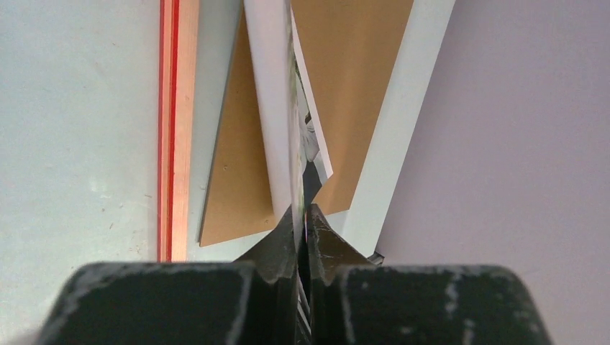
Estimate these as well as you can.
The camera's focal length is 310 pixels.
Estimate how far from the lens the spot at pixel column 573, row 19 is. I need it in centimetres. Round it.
54

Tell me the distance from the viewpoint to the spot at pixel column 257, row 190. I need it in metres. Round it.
0.38

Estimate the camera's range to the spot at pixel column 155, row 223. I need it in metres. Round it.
0.29

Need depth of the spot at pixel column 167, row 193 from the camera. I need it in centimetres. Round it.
28

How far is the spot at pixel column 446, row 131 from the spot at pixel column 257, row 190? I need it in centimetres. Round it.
50

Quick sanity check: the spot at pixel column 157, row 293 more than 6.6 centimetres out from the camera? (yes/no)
no

